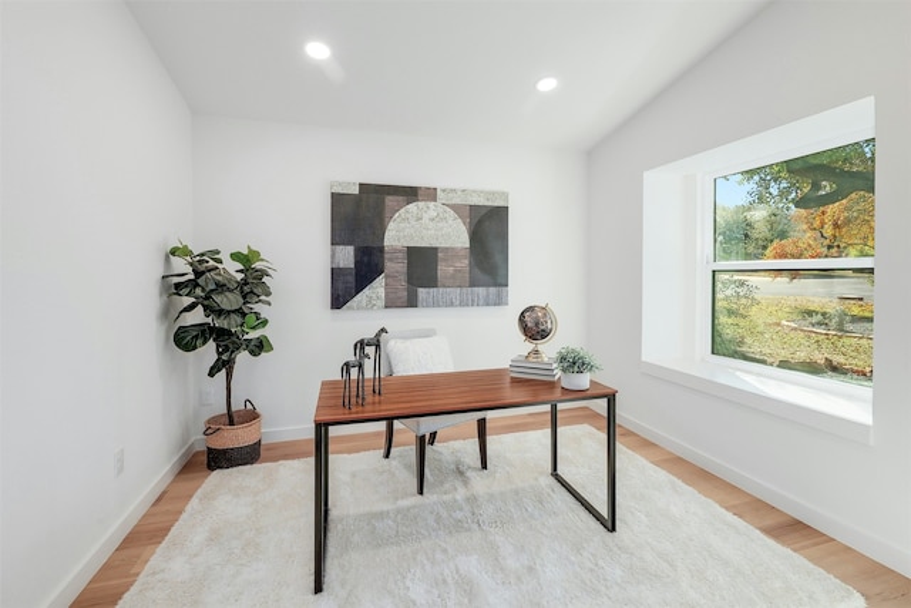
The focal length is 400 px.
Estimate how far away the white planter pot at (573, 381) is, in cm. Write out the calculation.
Endpoints: (560, 381), (590, 381)
Physical size ~ 14.7 cm
Size in the image = 590 - 560 = 30 px
Distance from the camera = focal length * physical size / size in the image = 400 * 14.7 / 30 = 196.0 cm
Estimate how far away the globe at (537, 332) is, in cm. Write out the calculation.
Endpoints: (537, 304), (537, 361)
Physical size ~ 30.3 cm
Size in the image = 361 - 304 = 57 px
Distance from the camera = focal length * physical size / size in the image = 400 * 30.3 / 57 = 212.6 cm
